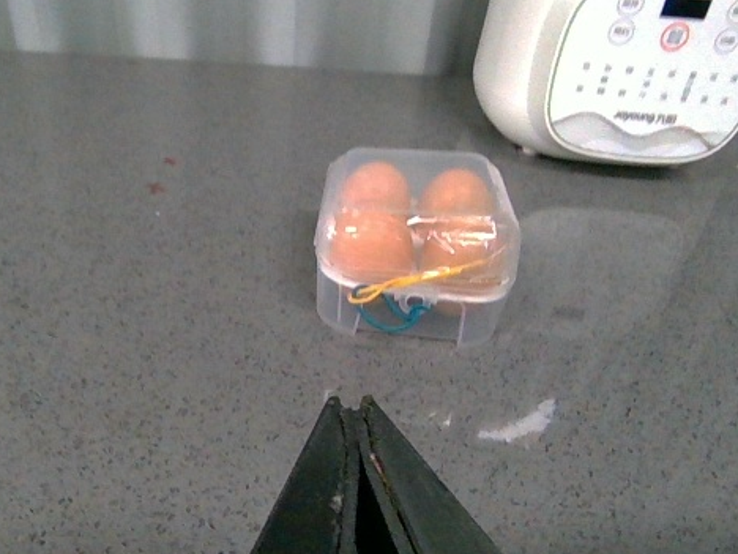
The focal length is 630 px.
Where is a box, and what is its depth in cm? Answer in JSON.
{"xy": [417, 245], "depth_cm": 30.6}
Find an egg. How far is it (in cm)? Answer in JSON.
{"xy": [371, 239], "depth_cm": 30.3}
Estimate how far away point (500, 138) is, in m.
0.574
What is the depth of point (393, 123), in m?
0.591
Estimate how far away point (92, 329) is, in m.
0.319
